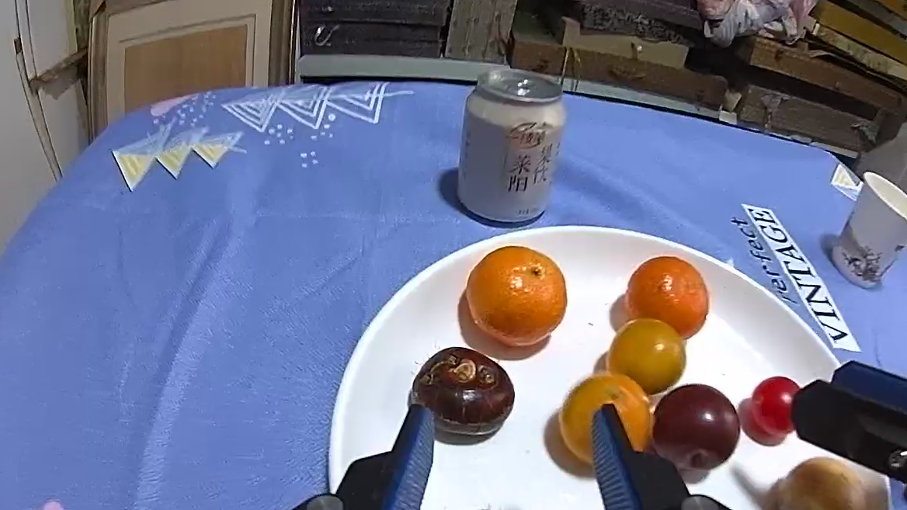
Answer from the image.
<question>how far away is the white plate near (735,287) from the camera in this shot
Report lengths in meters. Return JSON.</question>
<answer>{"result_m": 0.262}</answer>
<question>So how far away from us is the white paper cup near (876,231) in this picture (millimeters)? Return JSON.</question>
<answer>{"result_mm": 312}</answer>
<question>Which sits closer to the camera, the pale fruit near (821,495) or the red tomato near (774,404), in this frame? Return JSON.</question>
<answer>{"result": "pale fruit"}</answer>
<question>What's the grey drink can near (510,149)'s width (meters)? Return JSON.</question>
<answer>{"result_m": 0.061}</answer>
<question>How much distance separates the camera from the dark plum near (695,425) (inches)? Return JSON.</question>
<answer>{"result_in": 7.0}</answer>
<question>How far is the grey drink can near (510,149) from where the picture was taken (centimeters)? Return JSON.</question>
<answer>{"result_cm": 27.9}</answer>
